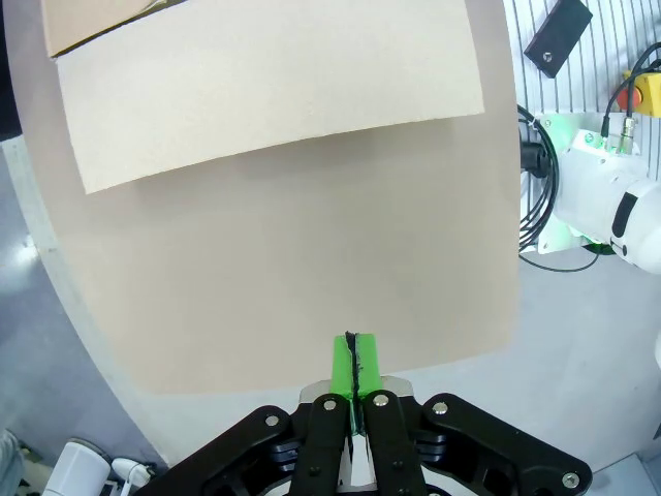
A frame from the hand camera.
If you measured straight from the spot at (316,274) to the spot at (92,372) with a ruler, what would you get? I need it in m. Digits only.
1.937
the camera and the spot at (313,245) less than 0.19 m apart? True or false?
False
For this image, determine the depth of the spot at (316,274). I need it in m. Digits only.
0.444
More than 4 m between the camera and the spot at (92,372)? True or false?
False
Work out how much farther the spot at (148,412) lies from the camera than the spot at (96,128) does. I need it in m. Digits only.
1.584
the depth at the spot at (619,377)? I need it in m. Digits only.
1.575
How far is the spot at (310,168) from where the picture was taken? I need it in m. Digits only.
0.388
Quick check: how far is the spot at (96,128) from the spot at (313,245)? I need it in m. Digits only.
0.262
